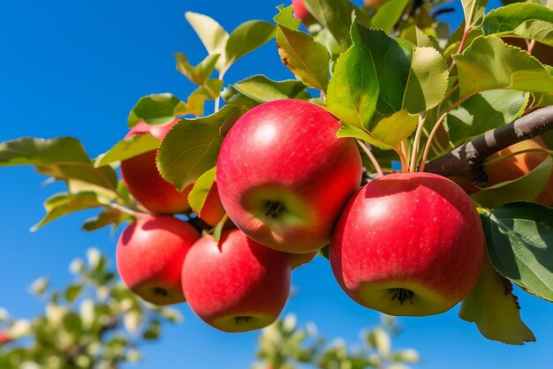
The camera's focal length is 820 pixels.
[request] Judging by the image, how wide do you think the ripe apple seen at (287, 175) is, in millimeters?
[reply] approximately 76 millimeters
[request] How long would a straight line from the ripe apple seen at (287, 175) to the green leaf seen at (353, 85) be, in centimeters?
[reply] approximately 5.7 centimeters
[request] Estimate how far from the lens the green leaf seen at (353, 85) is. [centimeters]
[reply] approximately 41.2 centimeters
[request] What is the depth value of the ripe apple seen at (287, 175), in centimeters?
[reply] approximately 42.6 centimeters
